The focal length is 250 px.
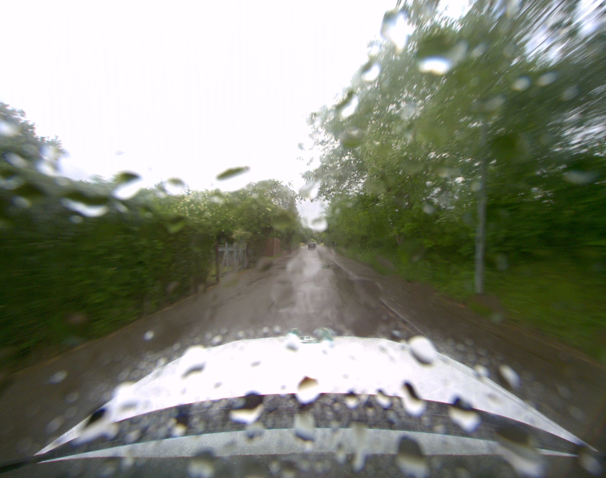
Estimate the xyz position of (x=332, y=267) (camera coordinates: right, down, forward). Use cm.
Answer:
(176, 173, 1494)

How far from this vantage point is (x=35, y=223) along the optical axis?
3100 millimetres

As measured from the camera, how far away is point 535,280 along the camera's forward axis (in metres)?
4.44

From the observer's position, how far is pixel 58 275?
342cm

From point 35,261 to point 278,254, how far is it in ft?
73.6

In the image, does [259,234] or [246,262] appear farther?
[259,234]

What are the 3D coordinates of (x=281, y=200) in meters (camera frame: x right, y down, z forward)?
(-3.09, -5.37, 35.48)

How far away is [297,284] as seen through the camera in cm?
909

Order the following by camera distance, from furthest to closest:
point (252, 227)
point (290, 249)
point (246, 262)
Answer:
point (290, 249), point (252, 227), point (246, 262)

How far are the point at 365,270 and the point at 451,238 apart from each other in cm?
568

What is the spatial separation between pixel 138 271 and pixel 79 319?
1.21m

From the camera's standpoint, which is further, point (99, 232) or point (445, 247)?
point (445, 247)

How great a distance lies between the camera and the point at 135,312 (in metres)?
4.90

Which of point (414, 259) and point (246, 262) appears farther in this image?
point (246, 262)

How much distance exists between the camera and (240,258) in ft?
41.6

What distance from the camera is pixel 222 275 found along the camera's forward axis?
32.0ft

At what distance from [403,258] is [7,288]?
10.9m

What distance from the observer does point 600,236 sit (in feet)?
11.4

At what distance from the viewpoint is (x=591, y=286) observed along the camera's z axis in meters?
3.62

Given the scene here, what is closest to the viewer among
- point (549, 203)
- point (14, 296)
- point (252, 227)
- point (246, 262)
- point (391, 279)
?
point (14, 296)

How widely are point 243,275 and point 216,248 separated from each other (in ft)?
8.31

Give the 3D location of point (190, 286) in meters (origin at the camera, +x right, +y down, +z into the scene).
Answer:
(-3.23, 1.36, 7.18)

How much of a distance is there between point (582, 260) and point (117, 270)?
7.80 metres
